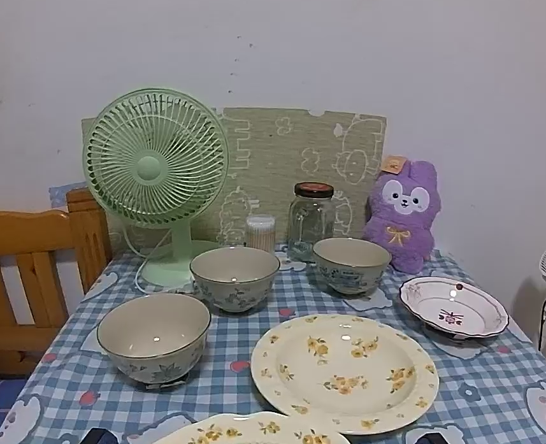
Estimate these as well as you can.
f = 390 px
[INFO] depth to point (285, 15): 26.5 inches
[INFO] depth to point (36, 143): 27.7 inches
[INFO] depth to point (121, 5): 25.1 inches
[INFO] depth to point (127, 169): 20.5 inches
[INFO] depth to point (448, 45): 27.4 inches
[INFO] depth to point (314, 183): 29.3 inches
